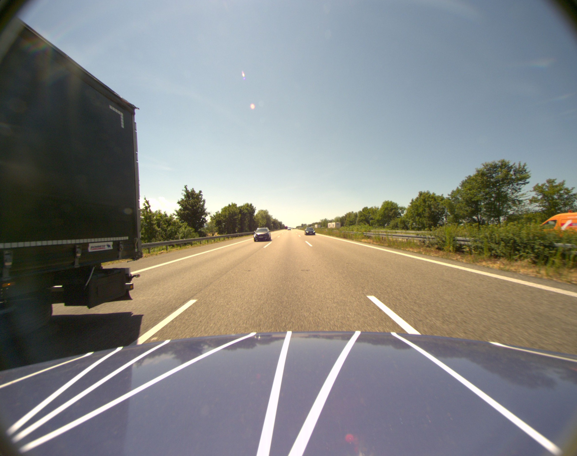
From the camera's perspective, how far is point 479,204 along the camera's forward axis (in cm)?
3200

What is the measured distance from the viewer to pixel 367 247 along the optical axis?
1513 cm

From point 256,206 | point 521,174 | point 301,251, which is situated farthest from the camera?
point 256,206

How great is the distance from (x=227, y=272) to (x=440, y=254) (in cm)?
1065

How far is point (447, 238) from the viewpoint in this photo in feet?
33.5

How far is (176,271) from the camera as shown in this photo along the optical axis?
8.31m

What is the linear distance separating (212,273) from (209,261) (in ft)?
9.90

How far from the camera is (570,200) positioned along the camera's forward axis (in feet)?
74.8

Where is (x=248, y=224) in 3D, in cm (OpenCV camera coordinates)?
(-1295, -175, 6385)

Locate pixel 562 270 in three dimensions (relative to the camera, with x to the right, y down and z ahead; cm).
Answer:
(831, 122, 616)

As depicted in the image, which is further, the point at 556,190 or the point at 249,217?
the point at 249,217

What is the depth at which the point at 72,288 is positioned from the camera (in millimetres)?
3215

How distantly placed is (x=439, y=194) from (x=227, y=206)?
5153cm

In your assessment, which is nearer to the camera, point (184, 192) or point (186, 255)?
point (186, 255)

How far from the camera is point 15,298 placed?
2.59 m

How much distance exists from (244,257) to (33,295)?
8.92m

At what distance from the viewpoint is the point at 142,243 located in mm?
3997

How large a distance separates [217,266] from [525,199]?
4333 cm

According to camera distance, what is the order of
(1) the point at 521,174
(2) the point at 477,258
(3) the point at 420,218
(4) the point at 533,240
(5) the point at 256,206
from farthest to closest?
(5) the point at 256,206
(3) the point at 420,218
(1) the point at 521,174
(2) the point at 477,258
(4) the point at 533,240

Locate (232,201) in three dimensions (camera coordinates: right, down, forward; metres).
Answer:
(-15.11, -7.60, 54.11)

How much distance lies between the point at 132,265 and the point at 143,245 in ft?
1.46

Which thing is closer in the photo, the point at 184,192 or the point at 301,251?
the point at 301,251

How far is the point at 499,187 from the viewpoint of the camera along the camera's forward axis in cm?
2866
